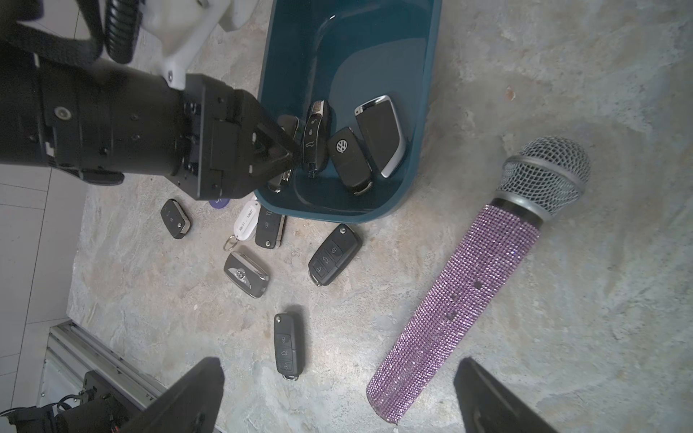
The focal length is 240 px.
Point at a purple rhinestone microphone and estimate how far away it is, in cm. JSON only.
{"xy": [469, 281], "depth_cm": 18.1}
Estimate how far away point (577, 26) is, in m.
0.20
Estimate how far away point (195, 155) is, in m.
0.17
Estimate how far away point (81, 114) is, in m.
0.14
